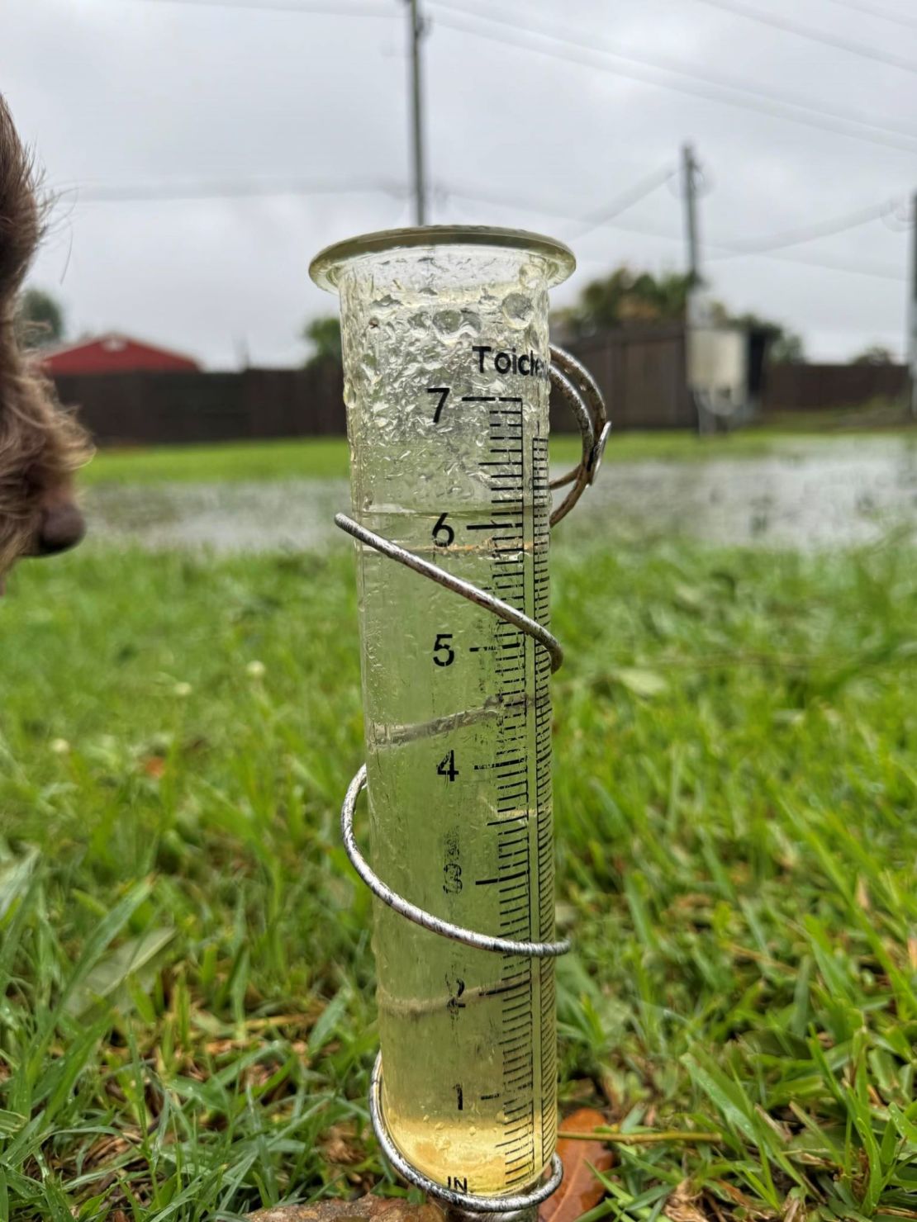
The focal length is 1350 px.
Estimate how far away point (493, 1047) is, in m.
0.284
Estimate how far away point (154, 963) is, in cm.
29.8
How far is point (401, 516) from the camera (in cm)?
28.2
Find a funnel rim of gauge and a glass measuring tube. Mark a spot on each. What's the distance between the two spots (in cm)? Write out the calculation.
Funnel rim of gauge: at (442, 237), depth ≈ 28.0 cm
Glass measuring tube: at (458, 682), depth ≈ 28.3 cm
Offset across the image ≈ 9.2 cm
Depth offset = 28.3 - 28.0 = 0.3 cm
Total distance = √(offset across the image² + depth offset²) = √(9.2² + 0.3²) = 9.2 cm
